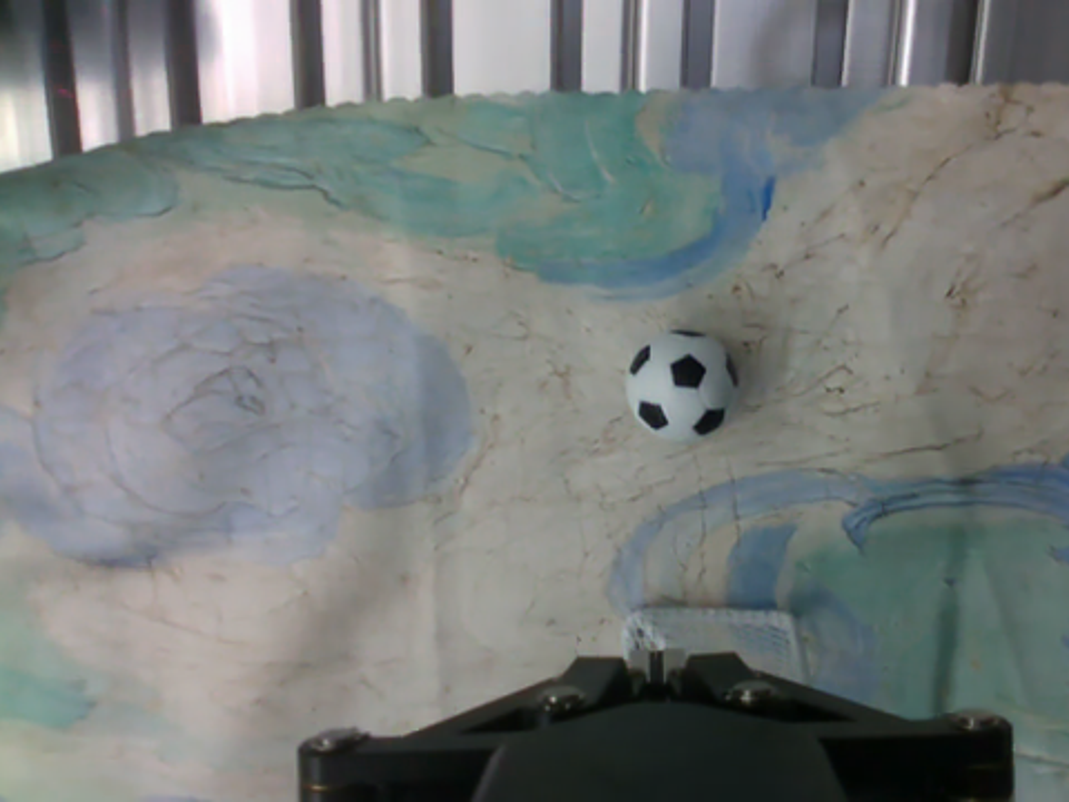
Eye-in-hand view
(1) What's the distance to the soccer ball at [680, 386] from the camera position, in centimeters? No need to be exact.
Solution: Around 29 centimeters.
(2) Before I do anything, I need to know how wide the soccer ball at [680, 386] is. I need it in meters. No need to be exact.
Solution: Around 0.03 meters.
